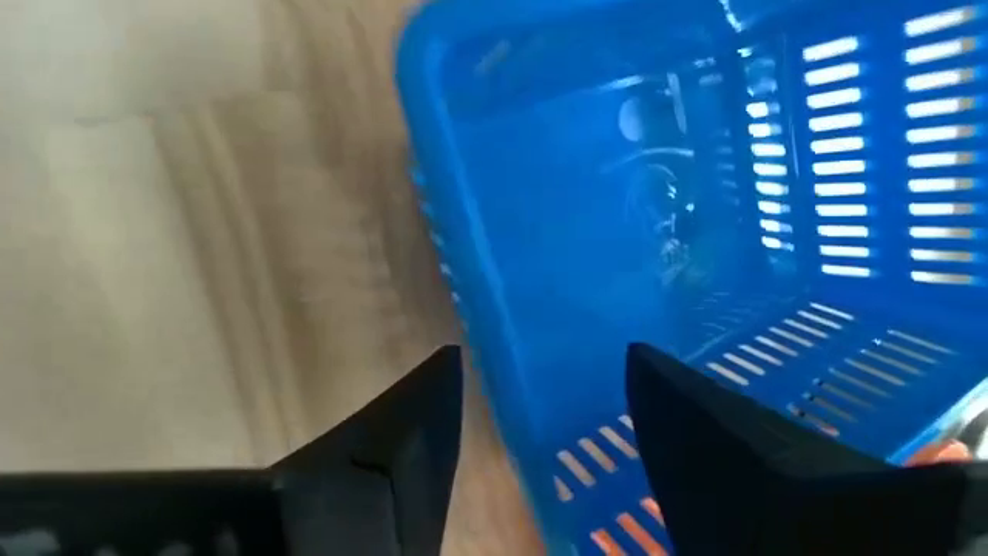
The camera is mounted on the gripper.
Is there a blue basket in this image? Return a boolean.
true

